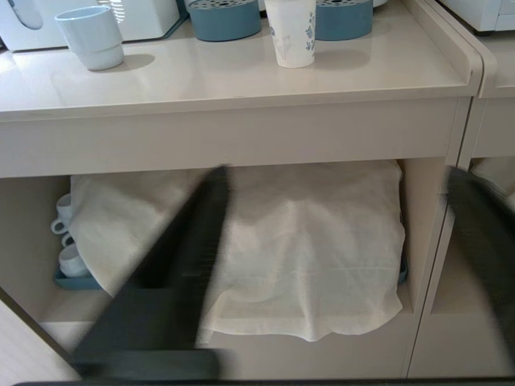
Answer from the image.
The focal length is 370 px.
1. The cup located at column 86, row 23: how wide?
0.073 meters
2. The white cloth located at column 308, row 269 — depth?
0.720 meters
